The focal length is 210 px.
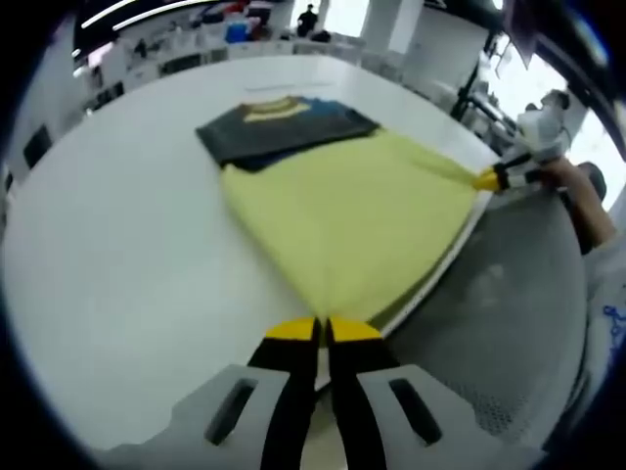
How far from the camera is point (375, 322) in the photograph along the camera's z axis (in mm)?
175

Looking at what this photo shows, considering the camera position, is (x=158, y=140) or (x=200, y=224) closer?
(x=200, y=224)

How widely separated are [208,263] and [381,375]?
0.592ft

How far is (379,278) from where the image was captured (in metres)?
0.188

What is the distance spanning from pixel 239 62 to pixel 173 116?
625 millimetres

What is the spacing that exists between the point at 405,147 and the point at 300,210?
25.9cm

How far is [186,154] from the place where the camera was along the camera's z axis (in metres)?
0.266

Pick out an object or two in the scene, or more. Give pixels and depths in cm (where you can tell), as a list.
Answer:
- wide white table (108,264)
- yellow garment (353,220): 22.3 cm

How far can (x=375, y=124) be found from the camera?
385mm

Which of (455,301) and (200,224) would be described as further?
(455,301)

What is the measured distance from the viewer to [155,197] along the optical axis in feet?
0.694

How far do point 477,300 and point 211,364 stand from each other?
338 millimetres

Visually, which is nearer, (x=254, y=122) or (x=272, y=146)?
(x=272, y=146)

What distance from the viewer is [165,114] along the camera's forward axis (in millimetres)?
344

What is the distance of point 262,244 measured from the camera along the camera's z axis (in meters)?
0.198

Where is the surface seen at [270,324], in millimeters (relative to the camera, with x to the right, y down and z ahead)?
(-42, 81, 162)

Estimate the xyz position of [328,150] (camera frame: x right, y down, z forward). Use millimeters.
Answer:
(13, -122, 304)

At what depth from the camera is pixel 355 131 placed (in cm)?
35.6
